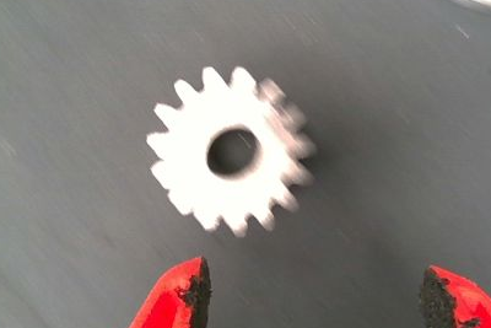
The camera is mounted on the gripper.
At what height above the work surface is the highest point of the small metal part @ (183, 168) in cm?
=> ~2 cm
